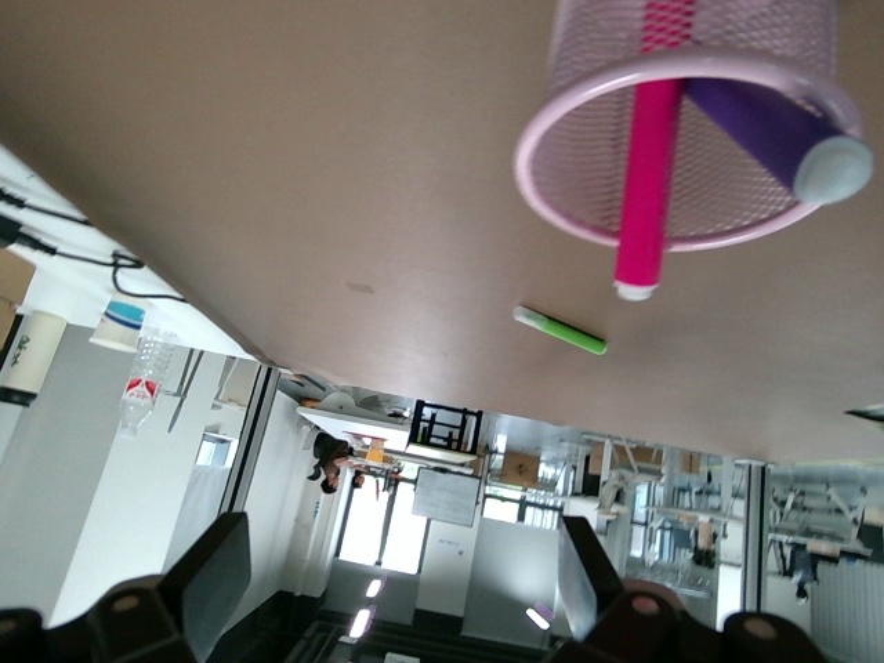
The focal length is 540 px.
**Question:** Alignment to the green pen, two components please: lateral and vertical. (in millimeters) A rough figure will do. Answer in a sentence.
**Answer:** The lateral and vertical move bringing the gripper in line with the green pen is 99mm right and 31mm up.

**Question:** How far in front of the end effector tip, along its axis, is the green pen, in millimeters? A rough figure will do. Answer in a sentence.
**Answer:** Along the gripper's pointing direction, the green pen lies ahead of the fingertips by 399mm.

